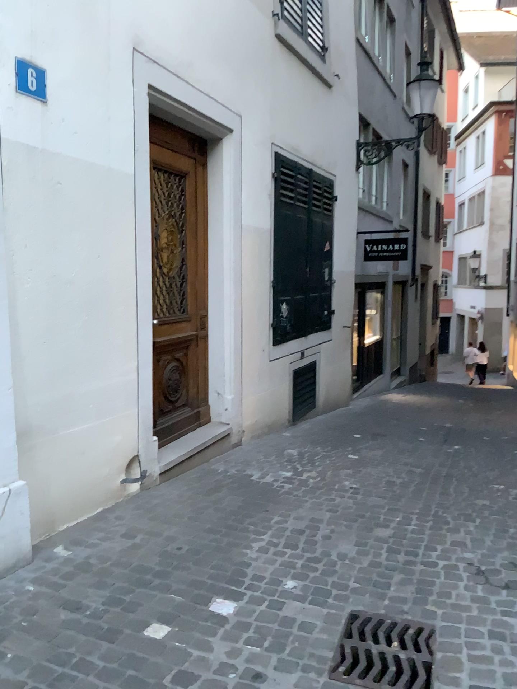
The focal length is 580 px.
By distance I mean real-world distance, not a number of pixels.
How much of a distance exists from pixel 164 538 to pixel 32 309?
1.44 metres

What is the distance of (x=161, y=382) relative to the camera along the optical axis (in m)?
4.51

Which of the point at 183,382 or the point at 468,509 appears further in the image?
the point at 183,382

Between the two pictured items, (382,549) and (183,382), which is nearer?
(382,549)

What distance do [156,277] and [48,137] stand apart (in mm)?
1588

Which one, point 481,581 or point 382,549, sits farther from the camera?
point 382,549

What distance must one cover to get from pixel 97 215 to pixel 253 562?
6.92ft

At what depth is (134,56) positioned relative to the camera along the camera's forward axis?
360cm

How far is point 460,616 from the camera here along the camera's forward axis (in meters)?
2.52

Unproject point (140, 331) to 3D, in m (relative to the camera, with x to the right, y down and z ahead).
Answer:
(-0.77, -0.04, 3.77)

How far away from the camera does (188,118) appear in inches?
173

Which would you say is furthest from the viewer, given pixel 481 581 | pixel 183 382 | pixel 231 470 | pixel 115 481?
pixel 183 382

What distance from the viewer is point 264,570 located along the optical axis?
2904 mm

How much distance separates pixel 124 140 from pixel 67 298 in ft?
3.62

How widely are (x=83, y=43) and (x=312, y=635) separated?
3165 mm

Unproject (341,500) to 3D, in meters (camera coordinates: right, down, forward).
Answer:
(0.58, 1.13, 3.96)

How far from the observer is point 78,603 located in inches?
99.0

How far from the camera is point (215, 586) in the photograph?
273 cm

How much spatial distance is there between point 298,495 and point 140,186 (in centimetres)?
235

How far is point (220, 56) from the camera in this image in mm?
4523

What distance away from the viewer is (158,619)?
244 cm

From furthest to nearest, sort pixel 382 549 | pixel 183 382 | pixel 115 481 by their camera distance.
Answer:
pixel 183 382, pixel 115 481, pixel 382 549

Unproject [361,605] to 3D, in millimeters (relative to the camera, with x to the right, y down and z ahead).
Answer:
(471, 1224, 2623)
